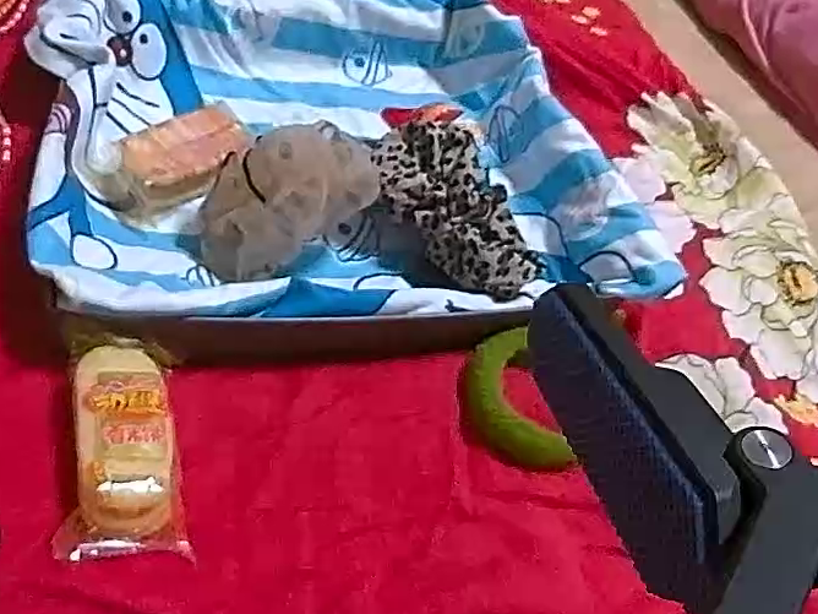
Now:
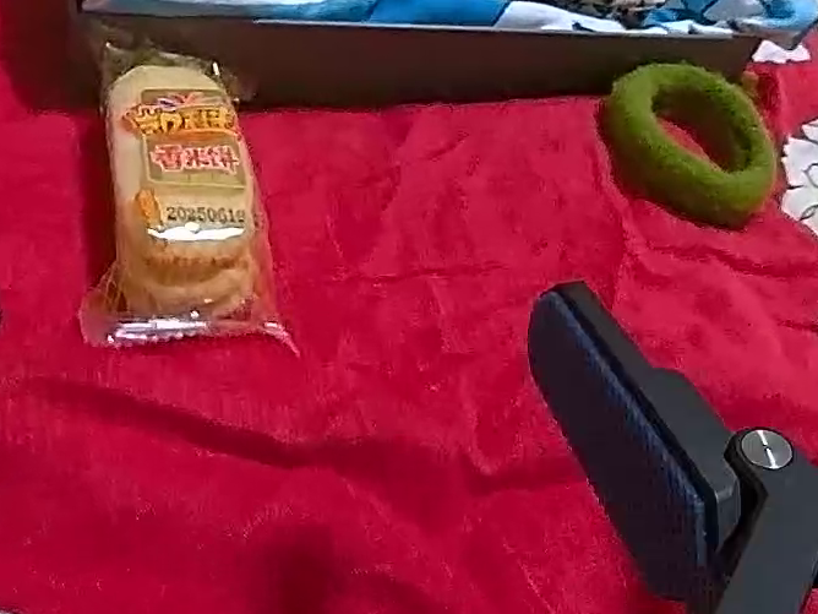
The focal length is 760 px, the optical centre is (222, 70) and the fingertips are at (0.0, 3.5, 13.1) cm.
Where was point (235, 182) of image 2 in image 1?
[160, 453]
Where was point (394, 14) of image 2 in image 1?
[295, 307]
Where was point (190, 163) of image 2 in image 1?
[129, 438]
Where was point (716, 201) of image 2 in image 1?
[539, 455]
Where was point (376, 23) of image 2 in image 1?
[279, 318]
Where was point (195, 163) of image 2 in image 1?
[133, 438]
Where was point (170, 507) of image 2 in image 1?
out of view
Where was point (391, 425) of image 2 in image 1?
out of view
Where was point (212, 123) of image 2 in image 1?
[147, 403]
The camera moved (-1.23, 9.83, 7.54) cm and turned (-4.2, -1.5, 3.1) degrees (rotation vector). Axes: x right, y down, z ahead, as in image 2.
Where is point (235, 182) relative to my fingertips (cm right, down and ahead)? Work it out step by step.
Same point in image 1: (160, 453)
Lens distortion: too large to triangulate
Estimated depth ≈ 20.1 cm
Right of the camera = (x − centre x) × depth / focal length = (235 − 222) × 20.1 / 760 = 0.3 cm
Down from the camera = (y − centre y) × depth / focal length = (182 − 70) × 20.1 / 760 = 3.0 cm
From the fingertips = (right, down, depth) − fingertips = (0.3, 3.0, 20.1) − (0.0, 3.5, 13.1) = (0.3, -0.5, 7.0) cm
Between the fingers? no
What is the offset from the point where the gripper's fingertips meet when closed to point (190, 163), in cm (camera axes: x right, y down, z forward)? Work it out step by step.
Same point in image 1: (129, 438)
Lens distortion: too large to triangulate
Estimated depth ≈ 20.2 cm
Right of the camera = (x − centre x) × depth / focal length = (190 − 222) × 20.2 / 760 = -0.9 cm
Down from the camera = (y − centre y) × depth / focal length = (163 − 70) × 20.2 / 760 = 2.5 cm
From the fingertips = (right, down, depth) − fingertips = (-0.9, 2.5, 20.2) − (0.0, 3.5, 13.1) = (-0.9, -1.0, 7.1) cm
Between the fingers? no
